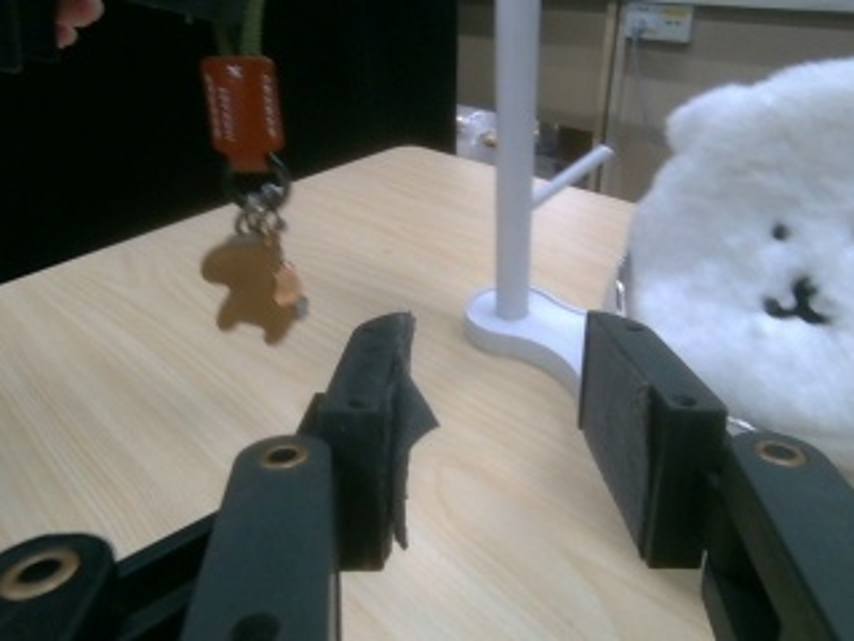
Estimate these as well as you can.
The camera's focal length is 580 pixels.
The breadth of the orange tag @ (238,76) is about 24 mm.
The Euclidean distance from the orange tag @ (238,76) to the fluffy white bear-faced plush @ (820,287) measures 207 mm.
The maximum extent of the orange tag @ (238,76) is roughly 40 mm.
